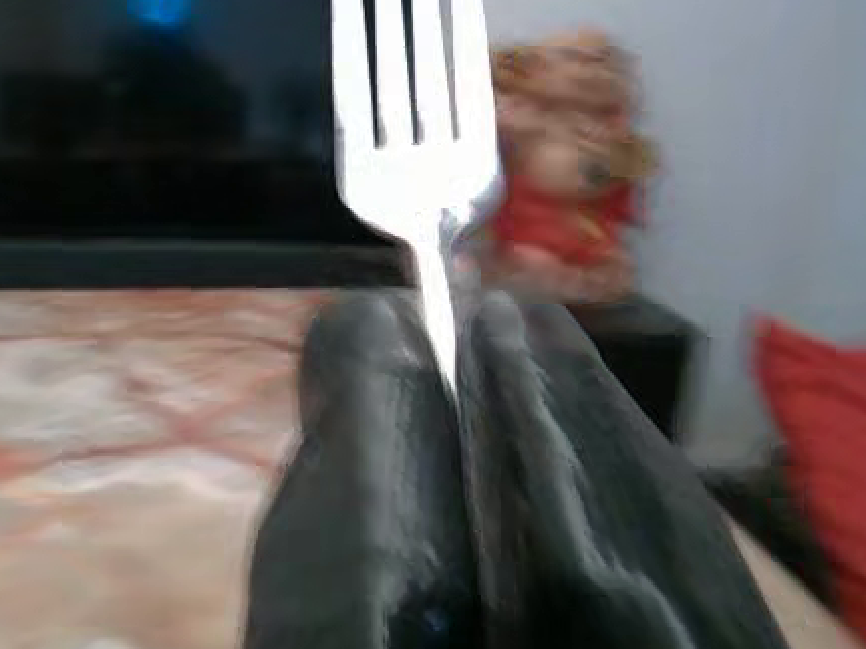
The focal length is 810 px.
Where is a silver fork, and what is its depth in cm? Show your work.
Pixel: (425, 190)
Edges: (340, 164), (499, 155)
Apparent size = √((499 - 340)² + (164 - 155)²) = 159 px
True size ≈ 2.3 cm
Distance from the camera = focal length · true size / apparent size = 810 · 2.3 / 159 = 11.7 cm
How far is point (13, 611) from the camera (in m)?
0.362
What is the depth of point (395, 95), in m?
0.126
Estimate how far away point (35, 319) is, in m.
0.798
